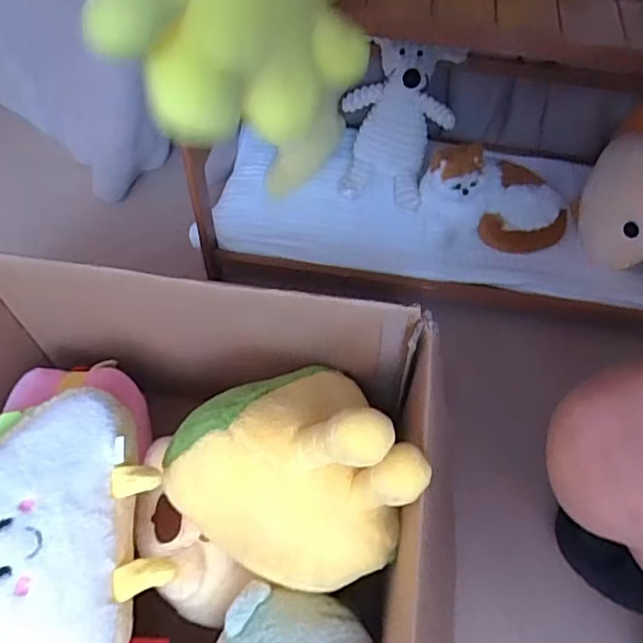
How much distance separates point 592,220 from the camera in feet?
2.462

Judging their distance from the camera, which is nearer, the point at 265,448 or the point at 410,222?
the point at 265,448

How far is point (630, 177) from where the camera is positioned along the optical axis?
708mm

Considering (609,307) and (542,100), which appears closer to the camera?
(609,307)

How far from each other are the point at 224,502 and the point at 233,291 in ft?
0.562

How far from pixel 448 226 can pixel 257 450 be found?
1.615 feet

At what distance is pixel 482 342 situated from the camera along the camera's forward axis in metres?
0.780

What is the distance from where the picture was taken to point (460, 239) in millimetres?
798

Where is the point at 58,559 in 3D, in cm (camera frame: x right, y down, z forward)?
(-17.8, 16.1, 42.5)

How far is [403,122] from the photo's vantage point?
0.813m

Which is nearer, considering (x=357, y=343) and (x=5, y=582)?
(x=5, y=582)

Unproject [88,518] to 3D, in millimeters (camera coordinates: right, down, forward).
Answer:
(-165, 140, 440)

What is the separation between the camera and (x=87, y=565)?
0.433m

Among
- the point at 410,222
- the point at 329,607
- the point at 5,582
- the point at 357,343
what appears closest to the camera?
the point at 5,582

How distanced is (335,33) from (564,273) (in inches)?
21.77

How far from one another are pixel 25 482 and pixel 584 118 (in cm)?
86.2

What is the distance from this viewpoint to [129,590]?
1.477ft

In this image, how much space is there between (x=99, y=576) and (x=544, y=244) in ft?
2.163

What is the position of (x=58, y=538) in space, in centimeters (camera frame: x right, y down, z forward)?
(-18.0, 14.8, 42.8)

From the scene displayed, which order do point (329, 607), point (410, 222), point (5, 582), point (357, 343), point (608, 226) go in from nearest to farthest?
point (5, 582) → point (329, 607) → point (357, 343) → point (608, 226) → point (410, 222)

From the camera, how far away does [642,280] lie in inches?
28.55

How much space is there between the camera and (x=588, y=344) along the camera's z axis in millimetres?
767

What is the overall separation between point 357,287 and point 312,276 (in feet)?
0.201
